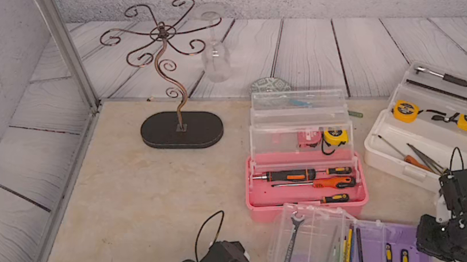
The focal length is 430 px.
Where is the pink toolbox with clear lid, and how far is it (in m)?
(301, 150), 1.029 m
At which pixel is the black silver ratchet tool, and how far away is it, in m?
(420, 68), 1.136 m
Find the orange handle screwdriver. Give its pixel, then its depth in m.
(323, 182), 1.035 m
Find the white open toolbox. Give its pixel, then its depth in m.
(438, 119), 1.080 m
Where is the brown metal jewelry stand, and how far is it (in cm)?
(177, 130), 114.4 cm
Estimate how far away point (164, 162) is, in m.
1.103
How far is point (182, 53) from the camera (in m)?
0.861
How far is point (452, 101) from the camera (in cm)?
107.2
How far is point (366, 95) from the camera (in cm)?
126.8
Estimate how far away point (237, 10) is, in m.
1.060
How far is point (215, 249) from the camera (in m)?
0.638
